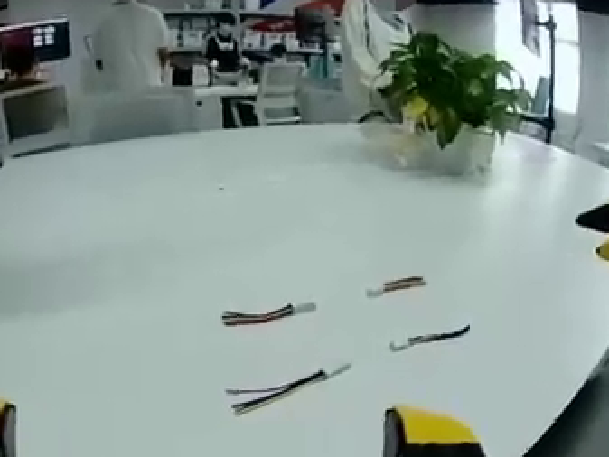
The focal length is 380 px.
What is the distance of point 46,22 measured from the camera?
235.2cm

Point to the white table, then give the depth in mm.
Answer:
[84,255], 420 mm

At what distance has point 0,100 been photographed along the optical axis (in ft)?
4.804

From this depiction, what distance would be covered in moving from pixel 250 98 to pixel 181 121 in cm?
202.2

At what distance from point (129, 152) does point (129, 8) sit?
180.6 cm

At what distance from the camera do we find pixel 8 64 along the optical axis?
1.727 m

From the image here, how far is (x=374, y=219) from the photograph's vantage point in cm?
58.1

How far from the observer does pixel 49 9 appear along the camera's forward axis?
3.969 meters

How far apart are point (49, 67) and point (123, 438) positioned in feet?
11.228

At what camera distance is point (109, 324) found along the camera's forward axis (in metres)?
0.310

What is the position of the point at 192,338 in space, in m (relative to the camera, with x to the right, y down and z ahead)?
(-0.094, 0.096, 0.310)

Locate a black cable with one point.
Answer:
(432, 340)

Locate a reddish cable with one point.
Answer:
(405,284)

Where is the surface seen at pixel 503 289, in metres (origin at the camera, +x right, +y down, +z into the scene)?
(0.247, 0.070, 0.416)

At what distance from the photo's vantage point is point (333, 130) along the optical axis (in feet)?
4.205

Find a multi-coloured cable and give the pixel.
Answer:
(286, 391)

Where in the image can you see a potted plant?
(449, 111)

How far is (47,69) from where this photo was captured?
2.513m

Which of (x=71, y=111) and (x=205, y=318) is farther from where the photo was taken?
(x=71, y=111)

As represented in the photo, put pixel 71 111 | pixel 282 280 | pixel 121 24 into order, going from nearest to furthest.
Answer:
pixel 282 280, pixel 71 111, pixel 121 24

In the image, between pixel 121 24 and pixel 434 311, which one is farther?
pixel 121 24

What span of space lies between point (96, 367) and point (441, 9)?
7219 millimetres
